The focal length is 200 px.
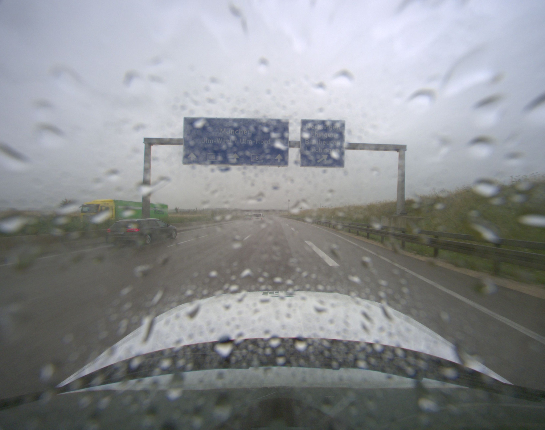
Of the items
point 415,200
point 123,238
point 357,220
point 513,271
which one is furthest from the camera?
point 357,220

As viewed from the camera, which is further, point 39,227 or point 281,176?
point 281,176

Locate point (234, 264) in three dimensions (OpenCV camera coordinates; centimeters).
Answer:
(-126, 153, 616)

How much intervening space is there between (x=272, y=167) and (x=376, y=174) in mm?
8264

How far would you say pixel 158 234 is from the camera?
40.5 feet

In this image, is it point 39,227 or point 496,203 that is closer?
point 39,227

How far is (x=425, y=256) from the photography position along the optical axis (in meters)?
7.46

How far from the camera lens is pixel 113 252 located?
859 cm

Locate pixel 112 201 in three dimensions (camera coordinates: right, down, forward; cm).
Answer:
(-2292, -173, 2856)

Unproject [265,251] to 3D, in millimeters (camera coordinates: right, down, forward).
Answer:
(-435, 1530, 8275)

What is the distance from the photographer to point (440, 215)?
12802 mm

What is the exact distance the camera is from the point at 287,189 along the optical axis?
1788 cm

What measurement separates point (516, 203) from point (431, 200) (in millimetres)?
8495

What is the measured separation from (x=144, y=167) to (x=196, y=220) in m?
11.4

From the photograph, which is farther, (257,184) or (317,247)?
(257,184)

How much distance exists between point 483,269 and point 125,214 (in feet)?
123

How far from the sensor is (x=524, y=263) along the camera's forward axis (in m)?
4.28

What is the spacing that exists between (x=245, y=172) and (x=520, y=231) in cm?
1625

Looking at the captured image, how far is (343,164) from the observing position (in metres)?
17.5

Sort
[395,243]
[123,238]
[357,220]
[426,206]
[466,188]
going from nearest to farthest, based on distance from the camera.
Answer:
[123,238]
[395,243]
[466,188]
[426,206]
[357,220]

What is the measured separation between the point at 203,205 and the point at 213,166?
11.5 feet

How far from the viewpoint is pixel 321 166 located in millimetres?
17477

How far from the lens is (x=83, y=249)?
847 cm
